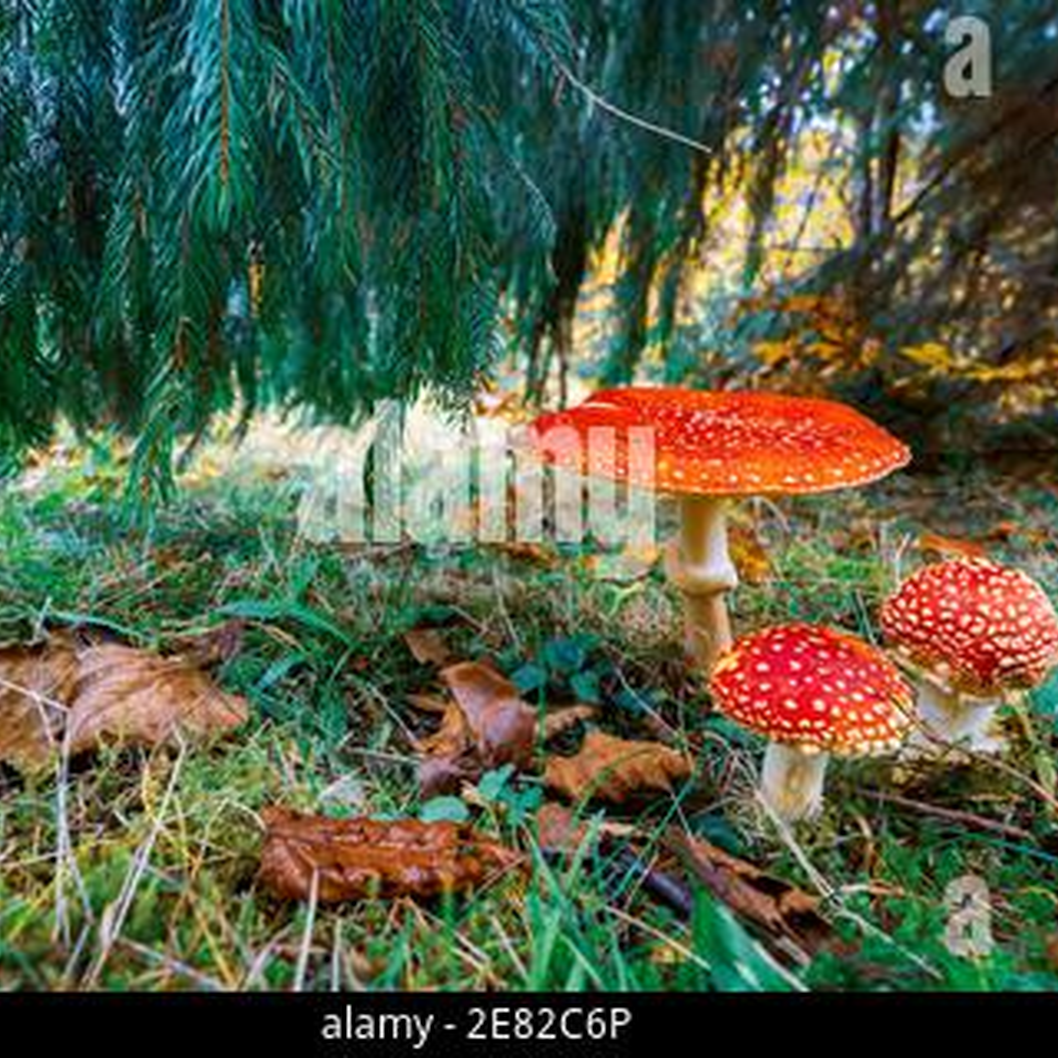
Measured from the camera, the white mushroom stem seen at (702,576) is 0.435 metres away.
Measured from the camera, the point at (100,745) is 0.333 metres away.
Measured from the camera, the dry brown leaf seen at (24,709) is 0.347 metres away.
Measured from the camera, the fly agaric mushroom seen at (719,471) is 0.354 metres away.
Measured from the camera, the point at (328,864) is 0.289 metres away.
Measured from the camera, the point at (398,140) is 0.364 metres away.
